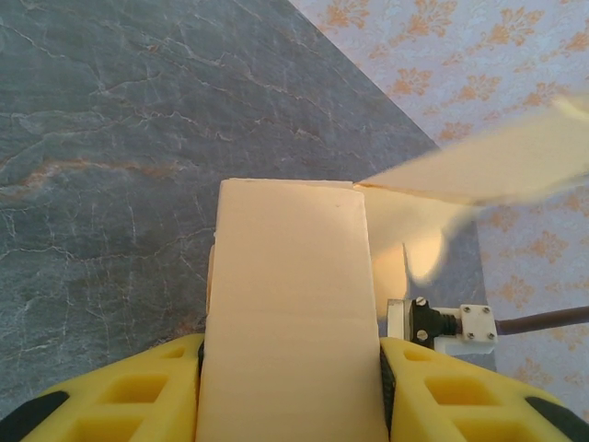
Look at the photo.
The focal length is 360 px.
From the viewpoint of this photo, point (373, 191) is 11.3 centimeters away.
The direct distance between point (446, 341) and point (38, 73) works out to 25.5 centimeters.
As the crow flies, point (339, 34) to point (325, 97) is 9.7 centimeters.
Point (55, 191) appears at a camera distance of 18.3 centimeters.
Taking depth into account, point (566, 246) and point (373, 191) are 66.0 centimeters apart.
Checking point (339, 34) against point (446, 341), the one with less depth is point (446, 341).
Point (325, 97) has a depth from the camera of 38.9 centimeters.
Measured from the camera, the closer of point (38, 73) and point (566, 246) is point (38, 73).
